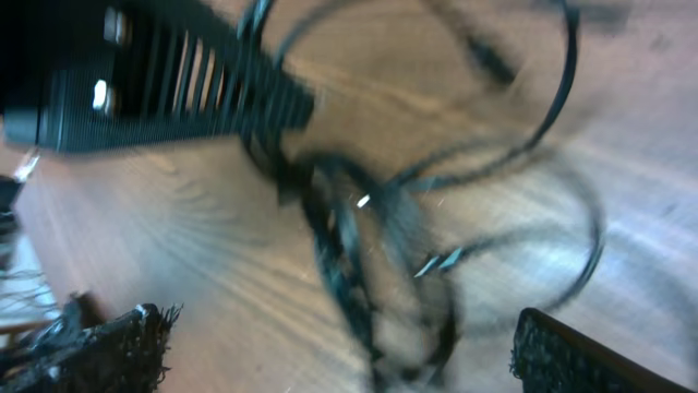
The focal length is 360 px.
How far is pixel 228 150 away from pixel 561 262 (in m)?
0.31

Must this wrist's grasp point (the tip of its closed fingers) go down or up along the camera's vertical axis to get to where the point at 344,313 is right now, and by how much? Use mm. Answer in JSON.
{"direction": "down", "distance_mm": 52}

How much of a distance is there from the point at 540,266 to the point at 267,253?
21.0cm

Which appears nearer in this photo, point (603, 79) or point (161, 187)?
point (603, 79)

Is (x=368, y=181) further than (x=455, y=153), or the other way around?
(x=368, y=181)

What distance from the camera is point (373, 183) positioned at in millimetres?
272

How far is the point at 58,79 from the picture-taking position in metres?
0.10

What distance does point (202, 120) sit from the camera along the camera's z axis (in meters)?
0.12

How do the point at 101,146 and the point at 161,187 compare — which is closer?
the point at 101,146

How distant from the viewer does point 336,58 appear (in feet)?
1.07

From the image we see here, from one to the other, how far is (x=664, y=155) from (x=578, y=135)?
0.133 feet

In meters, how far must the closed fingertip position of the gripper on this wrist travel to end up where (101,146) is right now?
0.09

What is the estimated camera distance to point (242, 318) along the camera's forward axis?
0.31 m

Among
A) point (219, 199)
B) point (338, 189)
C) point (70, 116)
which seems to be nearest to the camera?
point (70, 116)

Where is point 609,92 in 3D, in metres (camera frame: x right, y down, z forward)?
(0.154, -0.060, 0.205)

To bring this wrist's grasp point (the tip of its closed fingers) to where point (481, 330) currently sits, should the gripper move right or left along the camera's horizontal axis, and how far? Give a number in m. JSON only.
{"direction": "right", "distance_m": 0.080}

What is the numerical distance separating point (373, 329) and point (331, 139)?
0.512 ft

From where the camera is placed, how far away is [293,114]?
12.8 centimetres

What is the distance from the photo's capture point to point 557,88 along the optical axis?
22.0 centimetres

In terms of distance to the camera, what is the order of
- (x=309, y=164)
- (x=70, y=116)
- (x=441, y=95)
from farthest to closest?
(x=309, y=164) > (x=441, y=95) > (x=70, y=116)

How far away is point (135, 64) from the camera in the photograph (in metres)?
0.11

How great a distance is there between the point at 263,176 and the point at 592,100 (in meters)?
0.26

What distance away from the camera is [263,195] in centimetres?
33.0

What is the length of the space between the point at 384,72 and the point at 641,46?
0.546ft

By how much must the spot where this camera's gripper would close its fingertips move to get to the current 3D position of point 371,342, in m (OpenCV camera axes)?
(0.017, 0.066, 0.146)

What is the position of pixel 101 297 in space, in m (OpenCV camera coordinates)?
(-0.301, 0.127, 0.432)

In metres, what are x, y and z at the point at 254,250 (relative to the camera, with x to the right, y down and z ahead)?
(-0.082, 0.050, 0.319)
